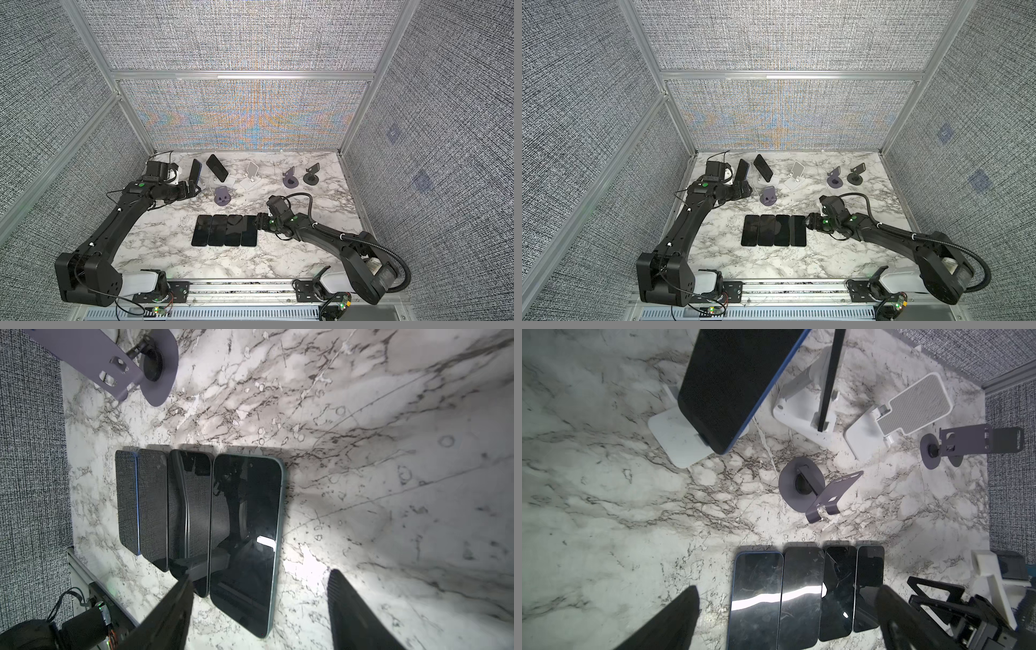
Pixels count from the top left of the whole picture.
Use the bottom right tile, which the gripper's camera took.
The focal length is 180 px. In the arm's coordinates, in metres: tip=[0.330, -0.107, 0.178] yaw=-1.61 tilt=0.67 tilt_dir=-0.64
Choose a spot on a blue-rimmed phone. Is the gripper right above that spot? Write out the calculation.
Blue-rimmed phone: at (734, 385)
Where the gripper would land: (733, 541)
Gap right in the image ≈ -0.020 m
Gap up in the image ≈ 0.141 m
Image right, in the arm's axes = (cos(yaw), sin(yaw)) = (cos(-1.61), sin(-1.61)) = (-0.039, -0.999)
Image up, in the arm's axes = (-sin(yaw), cos(yaw)) = (0.999, -0.039)
Move = gap right × image right + gap up × image up = -0.020 × (-0.039, -0.999) + 0.141 × (0.999, -0.039) = (0.142, 0.014) m
Goal = tip + move = (0.330, -0.107) + (0.142, 0.014) = (0.472, -0.093) m
Distance to move = √(0.142² + 0.014²) = 0.143 m
Lined up (within 0.02 m)? 0.143 ≥ 0.02, so no
